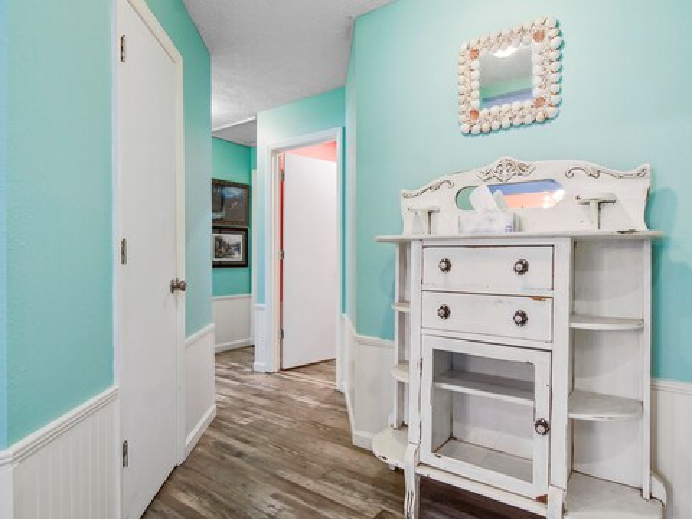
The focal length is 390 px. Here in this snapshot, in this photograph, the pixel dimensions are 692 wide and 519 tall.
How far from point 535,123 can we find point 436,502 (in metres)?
1.69

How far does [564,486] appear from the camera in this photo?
1.27 metres

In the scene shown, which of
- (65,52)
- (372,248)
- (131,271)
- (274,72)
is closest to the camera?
(65,52)

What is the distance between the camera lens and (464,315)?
1.45 metres

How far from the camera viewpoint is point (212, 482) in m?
1.91

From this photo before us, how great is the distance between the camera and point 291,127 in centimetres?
349

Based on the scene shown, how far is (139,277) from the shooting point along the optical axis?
5.30ft

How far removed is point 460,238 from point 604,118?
75 centimetres

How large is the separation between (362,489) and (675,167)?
1.83m

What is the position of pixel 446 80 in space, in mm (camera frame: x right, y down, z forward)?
(482, -859, 1871)

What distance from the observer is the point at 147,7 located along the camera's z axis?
1.71 metres

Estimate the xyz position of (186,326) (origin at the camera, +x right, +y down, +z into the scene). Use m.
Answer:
(-0.88, 0.37, 2.21)

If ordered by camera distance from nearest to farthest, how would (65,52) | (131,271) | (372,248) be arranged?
(65,52), (131,271), (372,248)

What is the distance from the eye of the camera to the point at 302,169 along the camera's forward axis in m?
3.69

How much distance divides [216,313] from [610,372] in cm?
386

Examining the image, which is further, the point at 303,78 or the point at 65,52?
the point at 303,78

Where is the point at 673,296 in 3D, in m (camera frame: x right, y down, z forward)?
(1.18, 0.13, 1.38)

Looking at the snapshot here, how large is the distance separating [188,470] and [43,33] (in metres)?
1.91

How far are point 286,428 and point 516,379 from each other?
1.49 metres

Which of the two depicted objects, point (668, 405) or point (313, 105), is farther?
point (313, 105)

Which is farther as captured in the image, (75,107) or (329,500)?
(329,500)

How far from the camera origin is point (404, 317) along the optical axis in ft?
6.23

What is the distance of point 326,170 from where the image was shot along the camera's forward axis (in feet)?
12.7
